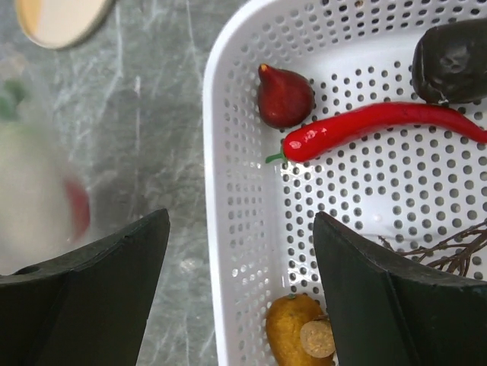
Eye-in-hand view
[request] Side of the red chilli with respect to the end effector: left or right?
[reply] Should be right.
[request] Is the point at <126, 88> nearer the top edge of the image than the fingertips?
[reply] Yes.
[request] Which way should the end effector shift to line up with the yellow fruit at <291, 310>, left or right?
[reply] My answer: right.
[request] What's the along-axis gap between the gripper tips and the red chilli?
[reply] It's 11.1cm.
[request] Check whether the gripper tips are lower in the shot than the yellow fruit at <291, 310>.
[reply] No.
